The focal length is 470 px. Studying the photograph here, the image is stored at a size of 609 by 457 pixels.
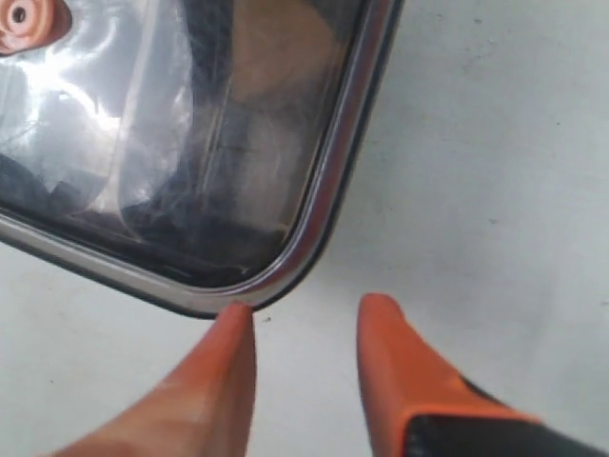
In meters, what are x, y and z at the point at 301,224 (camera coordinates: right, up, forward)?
(-0.001, -0.005, 0.152)

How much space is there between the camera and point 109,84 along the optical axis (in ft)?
0.588

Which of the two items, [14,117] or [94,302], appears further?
[94,302]

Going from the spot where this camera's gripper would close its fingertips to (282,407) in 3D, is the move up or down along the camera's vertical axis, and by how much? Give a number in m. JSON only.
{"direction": "down", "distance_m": 0.060}

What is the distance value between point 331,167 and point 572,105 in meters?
0.104

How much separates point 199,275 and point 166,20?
99 mm

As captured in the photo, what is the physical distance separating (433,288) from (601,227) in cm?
6.7

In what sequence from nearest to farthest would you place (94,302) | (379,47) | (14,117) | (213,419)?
(213,419) → (379,47) → (14,117) → (94,302)

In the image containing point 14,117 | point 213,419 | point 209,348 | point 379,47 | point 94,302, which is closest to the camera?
point 213,419

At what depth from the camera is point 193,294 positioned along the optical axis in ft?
0.520

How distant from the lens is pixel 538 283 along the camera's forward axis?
0.188m

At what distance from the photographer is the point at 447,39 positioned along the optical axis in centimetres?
19.6

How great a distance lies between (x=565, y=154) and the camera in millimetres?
184

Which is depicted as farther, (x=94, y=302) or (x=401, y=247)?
(x=94, y=302)

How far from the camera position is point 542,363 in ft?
0.617

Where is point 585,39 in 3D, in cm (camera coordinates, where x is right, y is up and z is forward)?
(10.8, 6.5, 18.1)

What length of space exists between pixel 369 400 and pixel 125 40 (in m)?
0.154

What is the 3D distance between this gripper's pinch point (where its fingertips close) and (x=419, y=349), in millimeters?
38

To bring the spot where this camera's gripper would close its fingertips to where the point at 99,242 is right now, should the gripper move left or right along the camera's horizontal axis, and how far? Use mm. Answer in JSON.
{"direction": "left", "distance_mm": 78}

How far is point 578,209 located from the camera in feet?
0.600

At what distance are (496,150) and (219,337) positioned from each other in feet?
0.470

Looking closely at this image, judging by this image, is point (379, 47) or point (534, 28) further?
point (534, 28)

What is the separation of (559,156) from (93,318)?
23.5 cm

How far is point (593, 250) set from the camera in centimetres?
18.2

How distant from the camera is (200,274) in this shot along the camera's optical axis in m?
0.166

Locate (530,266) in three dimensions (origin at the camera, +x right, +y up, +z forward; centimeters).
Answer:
(9.1, -2.3, 18.8)

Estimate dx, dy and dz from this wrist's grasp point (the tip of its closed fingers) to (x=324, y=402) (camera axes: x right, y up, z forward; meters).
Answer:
(0.008, -0.055, 0.095)
